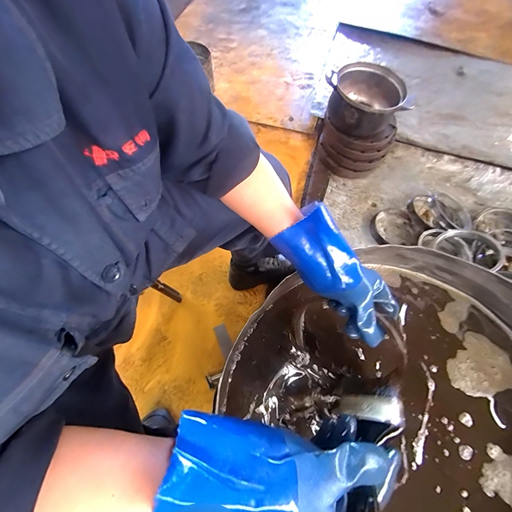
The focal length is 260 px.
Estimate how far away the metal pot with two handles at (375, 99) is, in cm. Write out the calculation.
Endpoints: (327, 106), (415, 105)
Actual size: about 28.6 cm
Size in the image = sqrt((415 - 327)^2 + (106 - 105)^2) = 88 px
Distance from the camera = focal length * actual size / size in the image = 260 * 28.6 / 88 = 84.5 cm
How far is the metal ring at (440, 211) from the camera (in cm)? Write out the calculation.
Endpoints: (409, 206), (469, 215)
Actual size: about 21.2 cm
Size in the image = sqrt((469 - 409)^2 + (215 - 206)^2) = 61 px
Distance from the camera = focal length * actual size / size in the image = 260 * 21.2 / 61 = 90.4 cm
